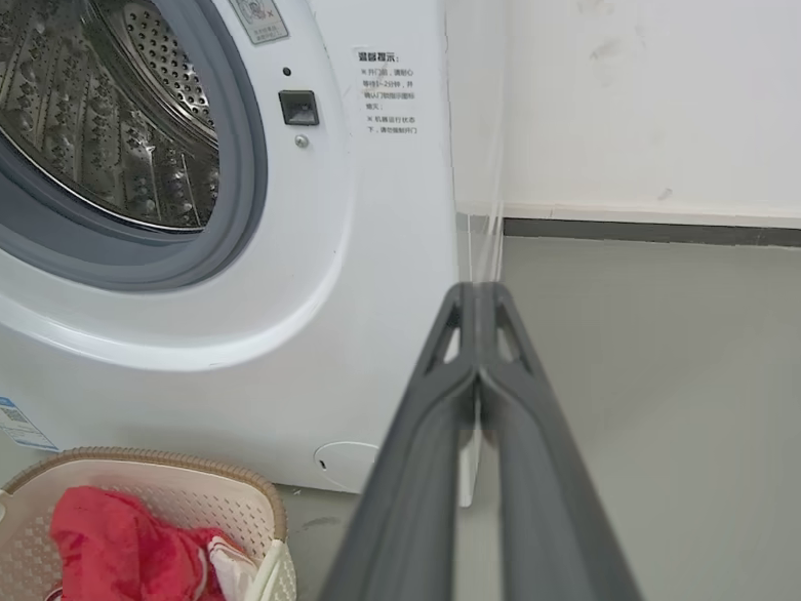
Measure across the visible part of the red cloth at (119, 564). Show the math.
Physical span: about 12.6 cm
Endpoints: (64, 564), (208, 564)
Span in the image = 208 - 64 = 144 px
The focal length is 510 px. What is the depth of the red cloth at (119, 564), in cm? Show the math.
Distance from the camera = focal length * physical span / span in the image = 510 * 12.6 / 144 = 44.6 cm
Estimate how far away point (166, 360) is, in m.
0.484
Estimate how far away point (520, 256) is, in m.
1.006
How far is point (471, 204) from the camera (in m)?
0.410
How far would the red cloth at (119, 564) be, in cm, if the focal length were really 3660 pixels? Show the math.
Distance from the camera = focal length * physical span / span in the image = 3660 * 12.6 / 144 = 320.2 cm
